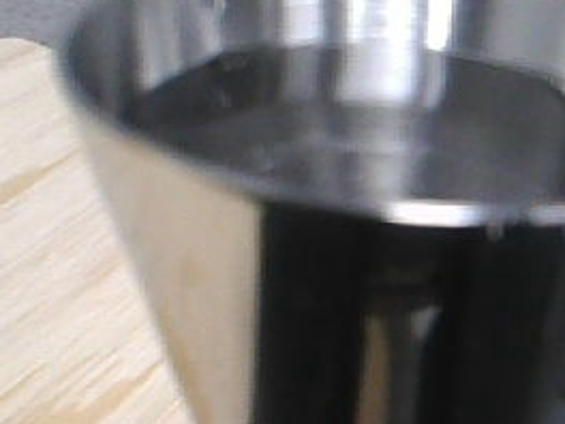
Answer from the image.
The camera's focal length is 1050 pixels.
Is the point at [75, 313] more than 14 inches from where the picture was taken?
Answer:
no
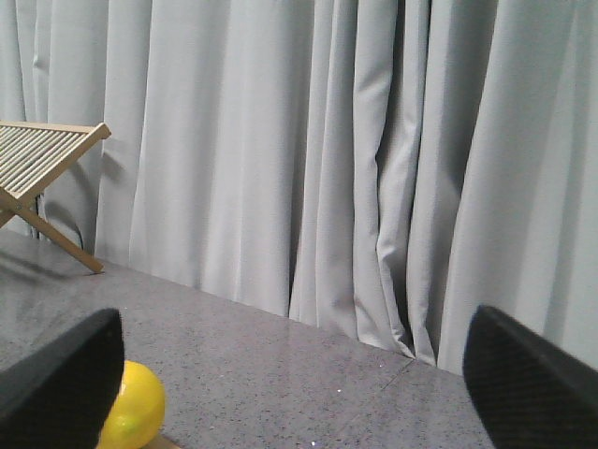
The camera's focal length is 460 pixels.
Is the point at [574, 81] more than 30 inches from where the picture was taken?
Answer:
no
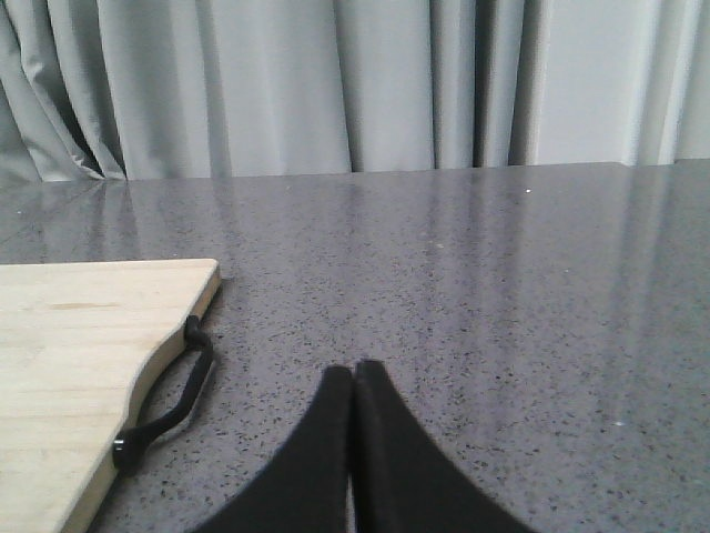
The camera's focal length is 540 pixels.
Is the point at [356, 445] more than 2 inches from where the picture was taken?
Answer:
yes
